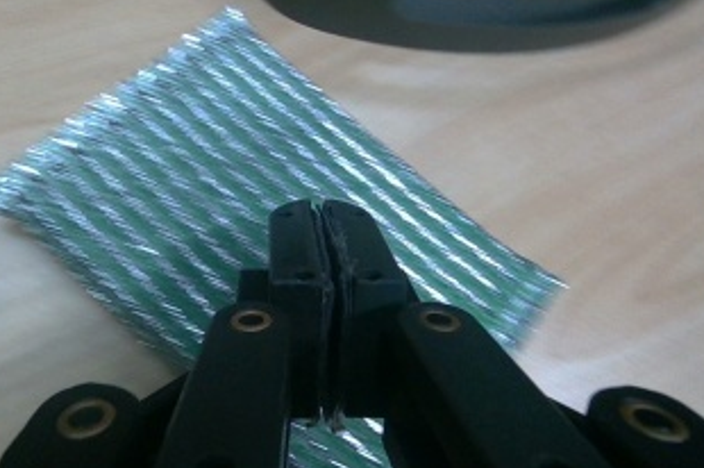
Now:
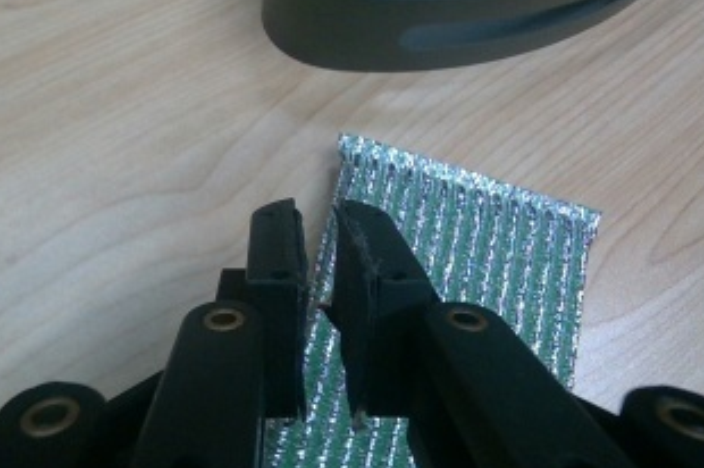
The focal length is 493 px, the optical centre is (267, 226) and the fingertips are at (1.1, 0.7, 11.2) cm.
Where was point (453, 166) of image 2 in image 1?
[429, 157]
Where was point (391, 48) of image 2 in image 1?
[382, 12]
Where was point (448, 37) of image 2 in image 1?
[448, 12]
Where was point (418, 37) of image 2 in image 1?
[414, 7]
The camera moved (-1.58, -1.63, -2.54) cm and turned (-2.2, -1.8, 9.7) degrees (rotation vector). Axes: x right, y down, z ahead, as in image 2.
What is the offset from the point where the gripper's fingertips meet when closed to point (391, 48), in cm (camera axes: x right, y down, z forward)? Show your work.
Same point in image 1: (382, 12)
Lens distortion: small
With the camera's turn undone = (382, 12) rotated by (2.2, 1.8, -9.7) degrees = (360, -31)
Parallax in y = -31 - 48 = -79 px
Pixels from centre = -31 - 226 = -257 px
Depth = (focal length × move down - pixels from centre × move ahead) / parallax = (493 × (-1.63) - (-257) × (-2.54)) / (-79) = (-803.59 - 652.78) / (-79) = -1456.37 / (-79) = 18.4 cm
Right of the camera = (x - centre x) × depth / focal length = (391 - 267) × 18.4 / 493 = 4.6 cm
Down from the camera = (y - centre y) × depth / focal length = (48 - 226) × 18.4 / 493 = -6.6 cm
From the fingertips = (right, down, depth) - fingertips = (4.6, -6.6, 18.4) - (1.1, 0.7, 11.2) = (3.5, -7.3, 7.2) cm
Between the fingers? no
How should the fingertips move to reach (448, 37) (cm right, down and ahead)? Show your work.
Same point in image 1: (448, 12)
Lens distortion: small
With the camera's turn undone = (448, 12) rotated by (2.2, 1.8, -9.7) degrees = (428, -43)
Parallax in y = -43 - 37 = -80 px
Pixels from centre = -43 - 226 = -269 px
Depth = (focal length × move down - pixels from centre × move ahead) / parallax = (493 × (-1.63) - (-269) × (-2.54)) / (-80) = (-803.59 - 683.26) / (-80) = -1486.85 / (-80) = 18.6 cm
Right of the camera = (x - centre x) × depth / focal length = (448 - 267) × 18.6 / 493 = 6.8 cm
Down from the camera = (y - centre y) × depth / focal length = (37 - 226) × 18.6 / 493 = -7.1 cm
From the fingertips = (right, down, depth) - fingertips = (6.8, -7.1, 18.6) - (1.1, 0.7, 11.2) = (5.7, -7.8, 7.4) cm
Between the fingers? no
